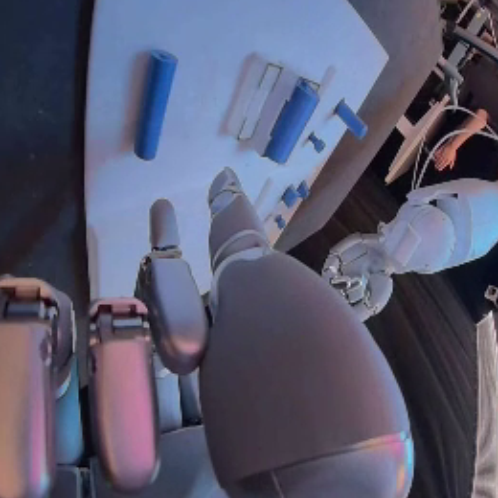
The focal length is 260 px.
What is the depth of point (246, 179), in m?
0.269
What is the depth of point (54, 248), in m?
0.158
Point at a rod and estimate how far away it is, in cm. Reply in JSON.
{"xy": [156, 102], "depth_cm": 11.7}
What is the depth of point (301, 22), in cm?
15.4
